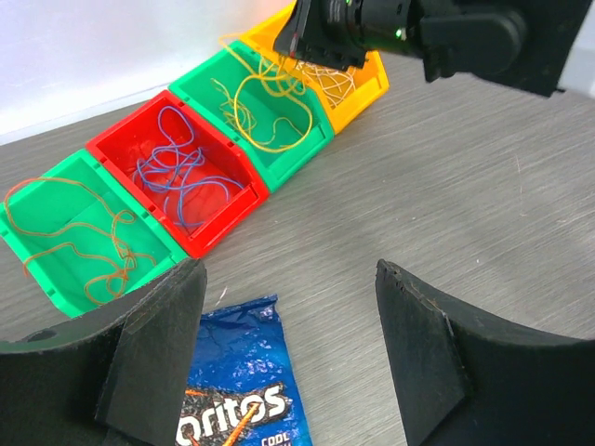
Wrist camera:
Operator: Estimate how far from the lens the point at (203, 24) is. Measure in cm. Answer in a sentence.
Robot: The camera sees the point at (203, 24) at a depth of 51.9 cm.
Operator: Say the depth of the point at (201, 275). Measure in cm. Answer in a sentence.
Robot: From where the picture was taken, the point at (201, 275) is about 14.2 cm away.
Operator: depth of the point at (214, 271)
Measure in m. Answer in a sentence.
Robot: The estimated depth of the point at (214, 271) from the camera is 0.431 m.
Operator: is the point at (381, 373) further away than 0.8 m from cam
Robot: nope
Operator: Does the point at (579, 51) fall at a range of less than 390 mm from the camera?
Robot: yep
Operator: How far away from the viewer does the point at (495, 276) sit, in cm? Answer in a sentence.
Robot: Seen from the camera, the point at (495, 276) lies at a depth of 43.1 cm.
